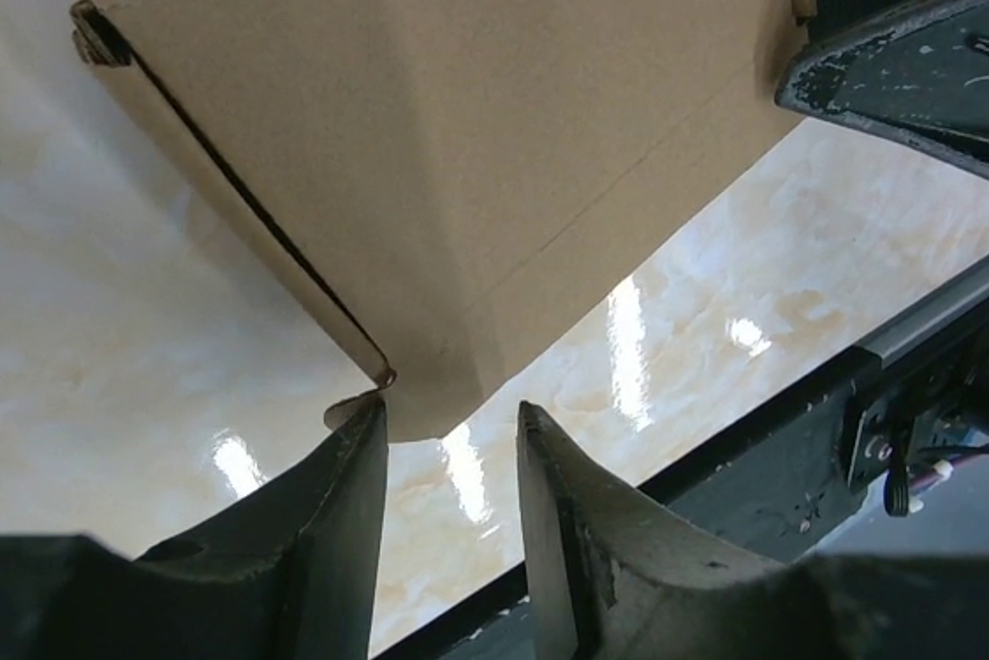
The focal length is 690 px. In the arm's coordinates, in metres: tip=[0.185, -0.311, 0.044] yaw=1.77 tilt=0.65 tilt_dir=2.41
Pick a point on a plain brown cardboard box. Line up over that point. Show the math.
Plain brown cardboard box: at (454, 117)
Going straight down, the gripper lands at: (435, 408)
Error right in the picture ≈ 0.004 m
Error up in the picture ≈ 0.064 m
Picture right, in the arm's axes = (cos(yaw), sin(yaw)) = (cos(1.77), sin(1.77)) = (-0.198, 0.980)
Picture up, in the arm's axes = (-sin(yaw), cos(yaw)) = (-0.980, -0.198)
Move = error right × picture right + error up × picture up = 0.004 × (-0.198, 0.980) + 0.064 × (-0.980, -0.198) = (-0.064, -0.009) m
New position = tip + move = (0.185, -0.311) + (-0.064, -0.009) = (0.121, -0.320) m
Distance to move = √((-0.064)² + (-0.009)²) = 0.065 m
Lined up before the move (within 0.02 m)? 0.065 ≥ 0.02, so no
